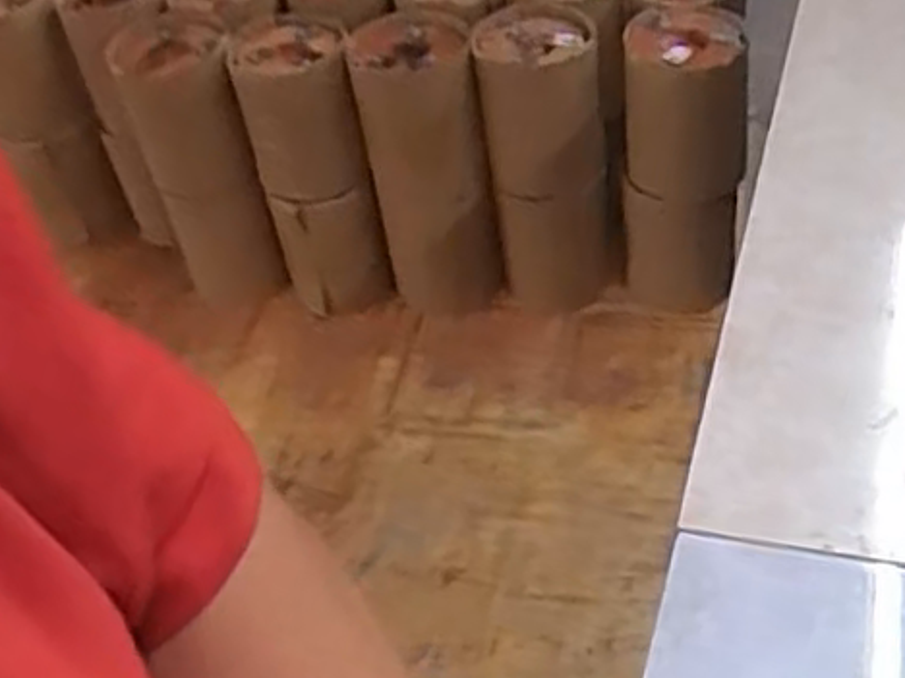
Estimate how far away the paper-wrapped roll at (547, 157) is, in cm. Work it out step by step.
Endpoints: (530, 1), (561, 310)
Real size ~ 23.1 cm
Apparent size = sqrt((561 - 530)**2 + (310 - 1)**2) = 311 px
Focal length ~ 1220 px
Depth = focal length * real size / apparent size = 1220 * 23.1 / 311 = 90.6 cm
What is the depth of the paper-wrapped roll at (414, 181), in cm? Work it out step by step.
Endpoints: (399, 11), (460, 314)
Real size ~ 23.0 cm
Apparent size = sqrt((460 - 399)**2 + (314 - 11)**2) = 309 px
Depth = focal length * real size / apparent size = 1220 * 23.0 / 309 = 90.8 cm
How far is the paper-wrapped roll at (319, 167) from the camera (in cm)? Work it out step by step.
Endpoints: (276, 19), (341, 314)
Real size ~ 22.5 cm
Apparent size = sqrt((341 - 276)**2 + (314 - 19)**2) = 302 px
Depth = focal length * real size / apparent size = 1220 * 22.5 / 302 = 90.9 cm
